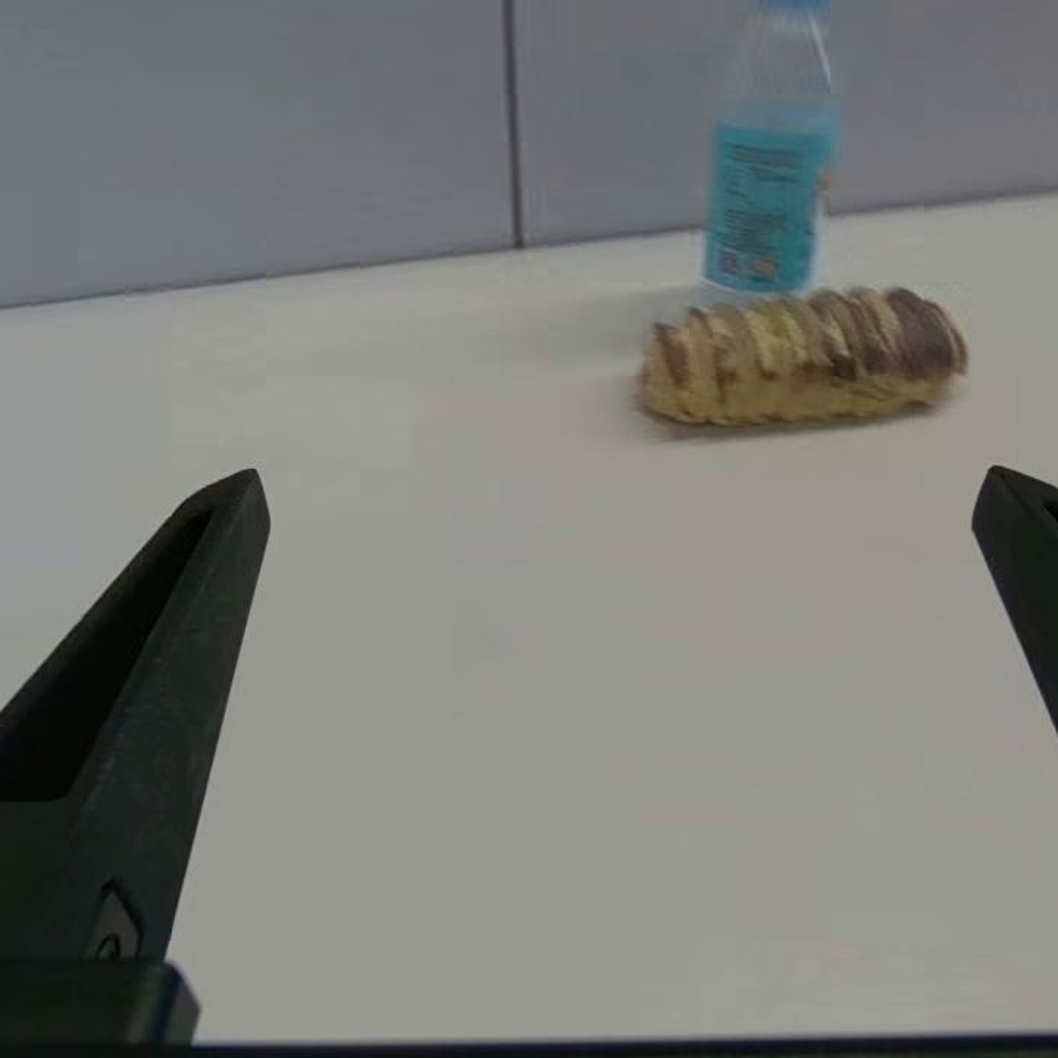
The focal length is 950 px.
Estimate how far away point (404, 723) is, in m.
0.322
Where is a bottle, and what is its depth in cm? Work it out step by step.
Pixel: (773, 141)
Edge pixels: (715, 145), (832, 156)
Span in the image = √((832 - 715)² + (156 - 145)²) = 118 px
Physical span ≈ 5.6 cm
Distance from the camera = focal length × physical span / span in the image = 950 × 5.6 / 118 = 45.1 cm
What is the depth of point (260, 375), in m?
0.484
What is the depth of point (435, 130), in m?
0.530
